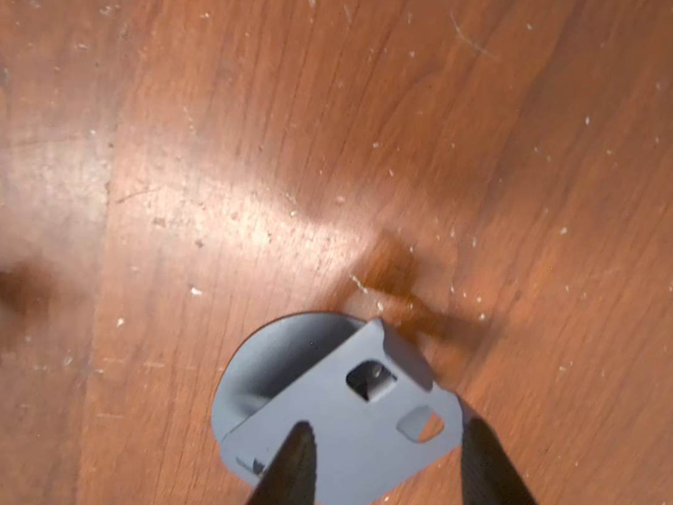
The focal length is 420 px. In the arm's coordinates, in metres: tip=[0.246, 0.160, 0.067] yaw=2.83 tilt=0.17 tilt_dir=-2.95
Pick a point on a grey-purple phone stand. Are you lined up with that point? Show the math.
Grey-purple phone stand: at (332, 371)
Spot straight below the gripper: (377, 336)
Offset right in the picture ≈ -0.015 m
Offset up in the picture ≈ -0.012 m
Picture right, in the arm's axes = (cos(yaw), sin(yaw)) = (cos(2.83), sin(2.83)) = (-0.952, 0.307)
Picture up, in the arm's axes = (-sin(yaw), cos(yaw)) = (-0.307, -0.952)
Move = offset right × picture right + offset up × picture up = -0.015 × (-0.952, 0.307) + (-0.012) × (-0.307, -0.952) = (0.018, 0.007) m
Target = tip + move = (0.246, 0.160) + (0.018, 0.007) = (0.264, 0.167) m
Distance to move = √(0.018² + 0.007²) = 0.019 m
Lined up (within 0.02 m)? 0.019 < 0.02, so yes
